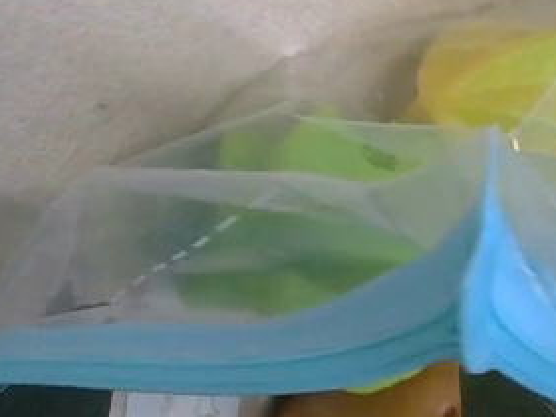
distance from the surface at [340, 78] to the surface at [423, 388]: 8.2 cm
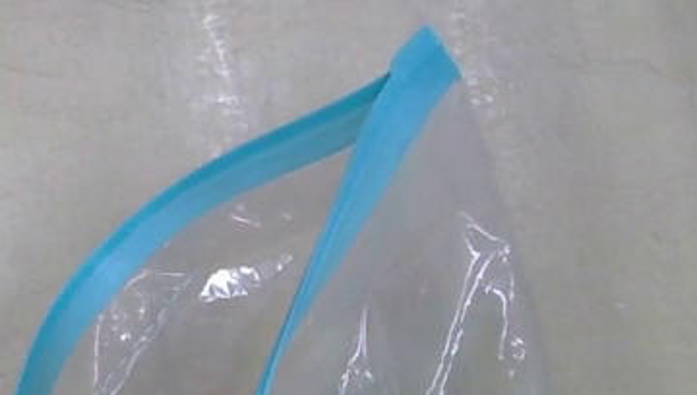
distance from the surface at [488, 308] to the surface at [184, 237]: 10.8 cm
